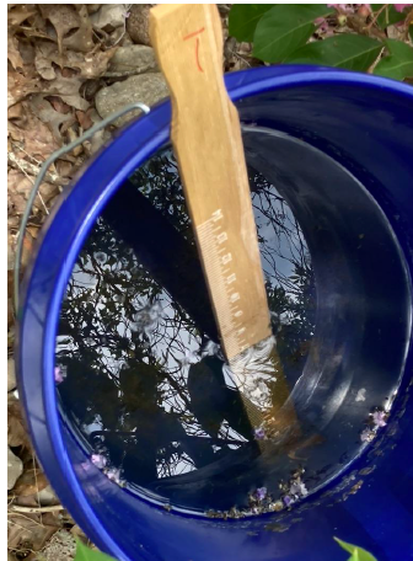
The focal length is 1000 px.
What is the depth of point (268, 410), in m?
0.86
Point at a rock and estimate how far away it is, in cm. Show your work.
Position in the image: (130, 95)
Opposite edges: (96, 108), (165, 81)
Span in the image = sqrt((165 - 96)^2 + (108 - 81)^2) = 74 px
True span: about 5.9 cm
Distance from the camera = focal length * true span / span in the image = 1000 * 5.9 / 74 = 79.7 cm
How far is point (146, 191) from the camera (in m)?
0.77
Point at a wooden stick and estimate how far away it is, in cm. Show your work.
Position in the image: (212, 169)
Opposite edges: (180, 4), (248, 346)
Span in the image = sqrt((248 - 180)^2 + (346 - 4)^2) = 349 px
True span: about 22.3 cm
Distance from the camera = focal length * true span / span in the image = 1000 * 22.3 / 349 = 63.9 cm
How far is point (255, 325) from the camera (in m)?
0.79
